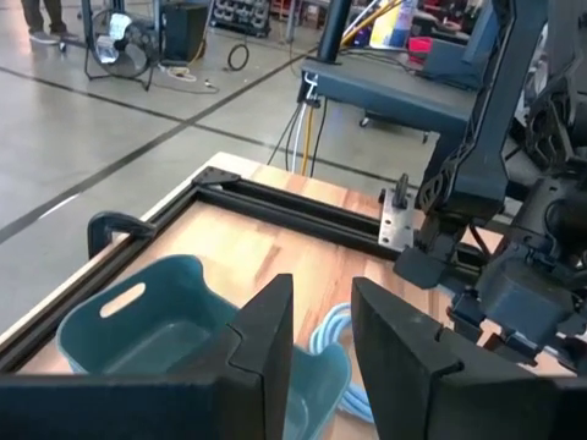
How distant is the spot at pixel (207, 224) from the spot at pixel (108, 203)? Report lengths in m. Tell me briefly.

~1.69 metres

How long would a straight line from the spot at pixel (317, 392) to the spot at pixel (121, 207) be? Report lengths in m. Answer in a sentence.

The distance is about 1.94 metres.

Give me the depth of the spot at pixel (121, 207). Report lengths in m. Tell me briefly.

Around 2.02 metres.

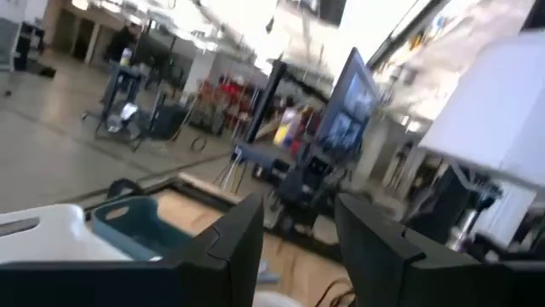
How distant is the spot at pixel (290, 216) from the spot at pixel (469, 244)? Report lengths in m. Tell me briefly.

~0.42 metres

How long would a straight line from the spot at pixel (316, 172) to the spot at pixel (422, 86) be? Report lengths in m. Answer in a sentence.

The distance is about 4.08 metres.

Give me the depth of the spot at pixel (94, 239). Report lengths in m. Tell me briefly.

Around 0.41 metres.

